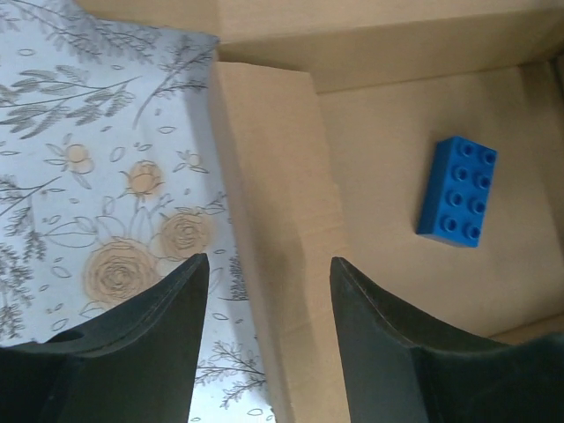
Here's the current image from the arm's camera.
The horizontal direction the box at (353, 79) must move in the image to reach the small blue brick at (455, 204) is right.
The way the box at (353, 79) must go, vertically in the frame, to land at the small blue brick at (455, 204) is down.
